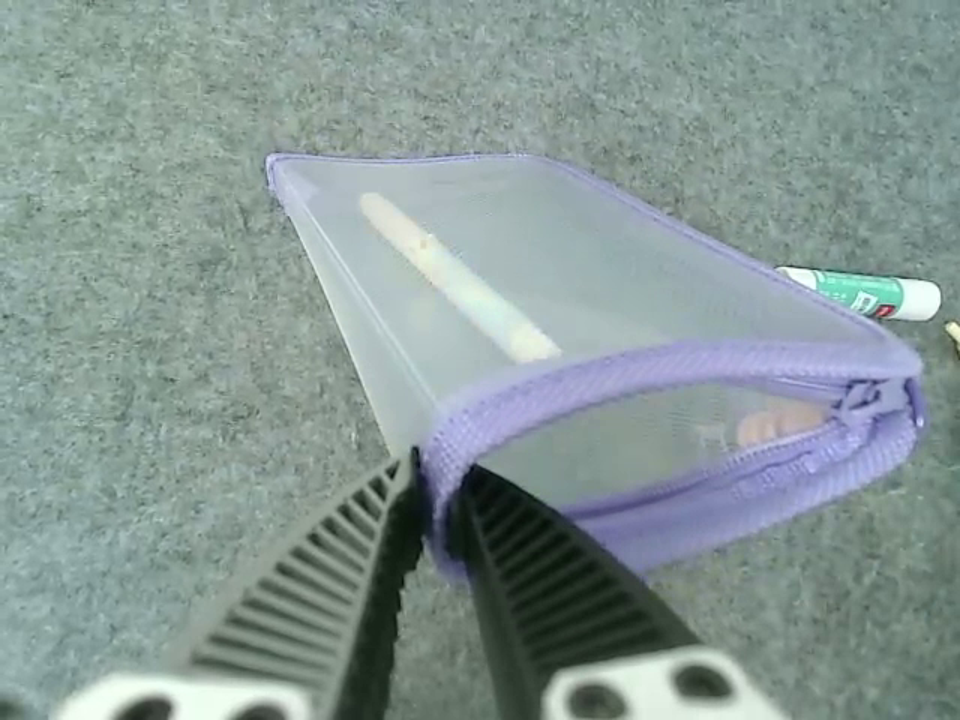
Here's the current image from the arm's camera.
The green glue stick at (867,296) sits 32 cm from the camera.
